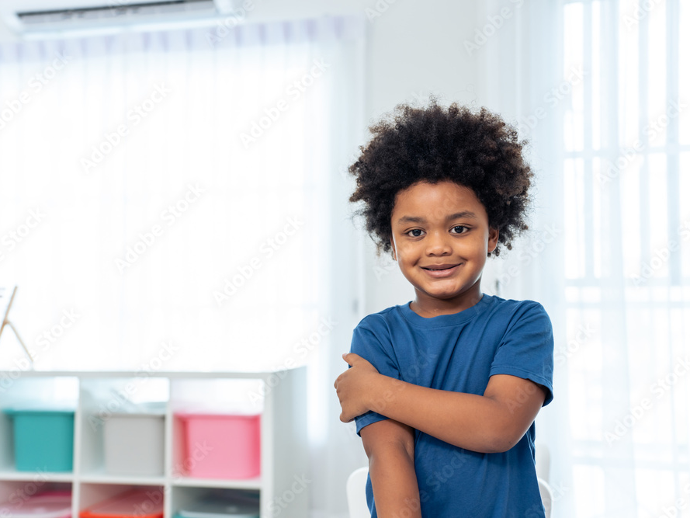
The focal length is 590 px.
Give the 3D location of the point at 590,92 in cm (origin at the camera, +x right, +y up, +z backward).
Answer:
(94, 64, -229)

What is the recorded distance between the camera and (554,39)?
7.73ft

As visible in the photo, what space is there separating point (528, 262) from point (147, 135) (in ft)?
5.73

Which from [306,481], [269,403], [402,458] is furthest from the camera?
[306,481]

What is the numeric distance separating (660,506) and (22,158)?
3044mm

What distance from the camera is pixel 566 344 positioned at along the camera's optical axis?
2.27m

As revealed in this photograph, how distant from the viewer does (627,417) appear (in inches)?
87.3

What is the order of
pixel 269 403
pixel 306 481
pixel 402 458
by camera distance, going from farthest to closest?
pixel 306 481 → pixel 269 403 → pixel 402 458

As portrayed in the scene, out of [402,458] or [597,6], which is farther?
[597,6]

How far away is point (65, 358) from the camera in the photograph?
268 centimetres

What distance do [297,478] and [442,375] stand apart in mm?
1659

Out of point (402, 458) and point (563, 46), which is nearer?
point (402, 458)

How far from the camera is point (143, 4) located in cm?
260

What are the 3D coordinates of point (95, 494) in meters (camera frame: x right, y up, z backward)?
(-0.94, -0.88, -2.21)

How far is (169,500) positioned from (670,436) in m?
1.81

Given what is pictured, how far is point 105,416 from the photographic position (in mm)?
2171

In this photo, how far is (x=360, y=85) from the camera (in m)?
2.53

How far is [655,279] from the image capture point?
2220mm

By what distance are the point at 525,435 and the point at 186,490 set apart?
166 cm

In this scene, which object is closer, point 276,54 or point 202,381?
point 202,381

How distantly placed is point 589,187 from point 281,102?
51.8 inches

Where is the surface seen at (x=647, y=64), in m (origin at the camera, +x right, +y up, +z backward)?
(1.13, 0.72, -2.24)

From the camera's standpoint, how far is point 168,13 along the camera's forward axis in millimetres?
2588
